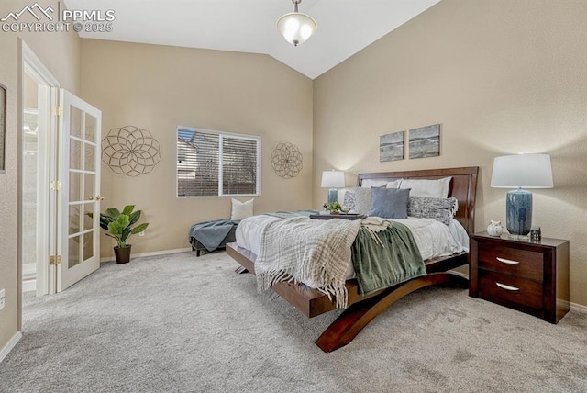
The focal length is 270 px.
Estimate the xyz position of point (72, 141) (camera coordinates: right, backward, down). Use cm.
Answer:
(-241, -293, -60)

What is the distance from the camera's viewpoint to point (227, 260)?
12.6ft

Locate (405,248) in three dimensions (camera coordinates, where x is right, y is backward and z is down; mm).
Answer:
(956, -2275, 441)

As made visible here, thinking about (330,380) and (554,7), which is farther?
(554,7)

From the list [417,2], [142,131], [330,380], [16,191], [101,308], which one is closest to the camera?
[330,380]

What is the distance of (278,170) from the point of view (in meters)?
5.23

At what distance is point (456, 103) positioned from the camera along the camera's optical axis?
3234 mm

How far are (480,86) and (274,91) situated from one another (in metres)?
3.38

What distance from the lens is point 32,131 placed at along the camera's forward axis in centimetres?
308

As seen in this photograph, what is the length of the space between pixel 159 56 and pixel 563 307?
18.5 ft

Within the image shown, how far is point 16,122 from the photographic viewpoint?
6.06 ft

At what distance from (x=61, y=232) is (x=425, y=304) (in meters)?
3.61

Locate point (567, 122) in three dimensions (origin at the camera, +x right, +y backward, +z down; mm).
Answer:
(2454, -2396, -662)

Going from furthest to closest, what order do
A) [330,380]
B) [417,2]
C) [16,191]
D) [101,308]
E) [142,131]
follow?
[142,131] > [417,2] > [101,308] > [16,191] > [330,380]

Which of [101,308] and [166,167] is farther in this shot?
[166,167]

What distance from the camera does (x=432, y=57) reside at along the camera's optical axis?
136 inches

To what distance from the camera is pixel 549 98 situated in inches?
97.9

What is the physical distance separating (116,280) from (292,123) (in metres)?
3.94

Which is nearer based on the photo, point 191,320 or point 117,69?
point 191,320

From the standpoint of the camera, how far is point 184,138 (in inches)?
172

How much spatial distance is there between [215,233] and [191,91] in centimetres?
236

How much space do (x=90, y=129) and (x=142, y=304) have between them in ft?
7.57

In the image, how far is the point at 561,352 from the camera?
1715mm
